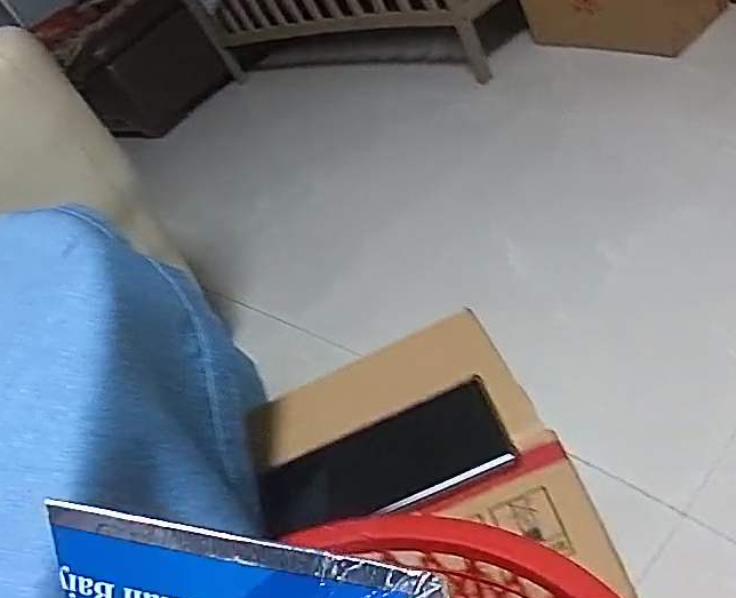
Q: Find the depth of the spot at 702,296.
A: 102.3 cm
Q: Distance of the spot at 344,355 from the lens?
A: 123.9 cm
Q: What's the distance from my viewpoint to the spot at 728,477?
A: 79.1 cm
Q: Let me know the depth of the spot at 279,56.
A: 262.8 cm
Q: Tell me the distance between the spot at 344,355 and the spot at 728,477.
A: 67.9 cm
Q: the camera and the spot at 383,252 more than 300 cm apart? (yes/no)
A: No
